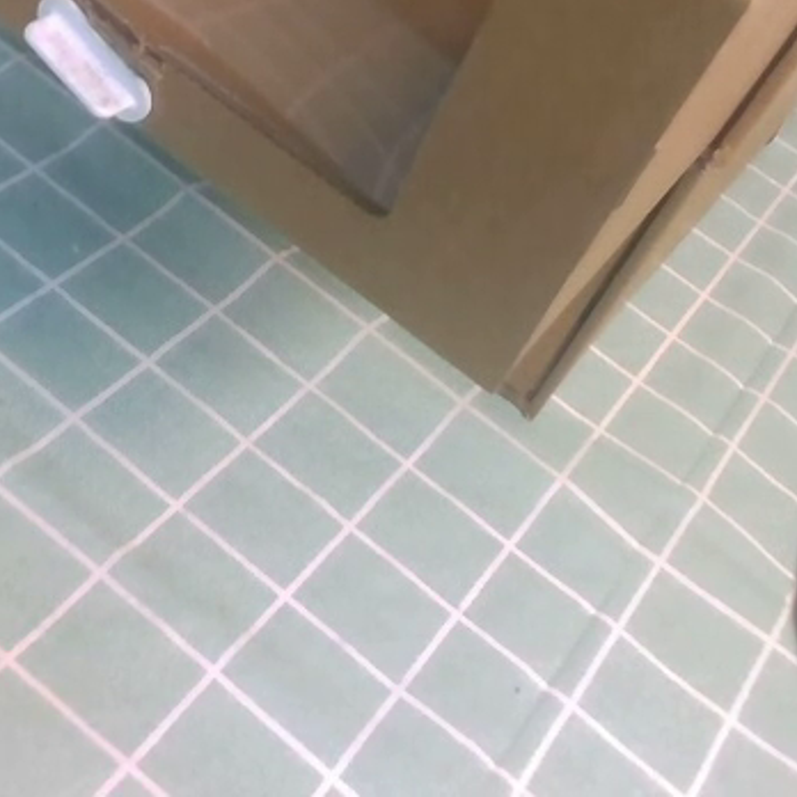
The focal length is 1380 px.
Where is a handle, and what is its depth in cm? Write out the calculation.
Position in the image: (88, 67)
Edges: (37, 7), (138, 120)
Size in pixels = sqrt((138 - 37)^2 + (120 - 7)^2) = 152 px
Physical size ≈ 3.8 cm
Depth = focal length * physical size / size in pixels = 1380 * 3.8 / 152 = 34.5 cm
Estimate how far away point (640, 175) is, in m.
0.293
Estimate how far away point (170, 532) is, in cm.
45.7
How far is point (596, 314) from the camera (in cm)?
51.0
